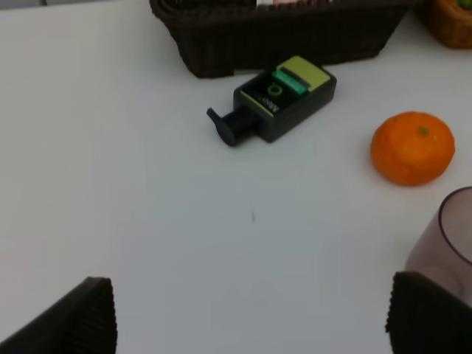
Am I, at my fingertips, closer than 0.2 metres to the dark basket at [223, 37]? Yes or no?
Answer:
no
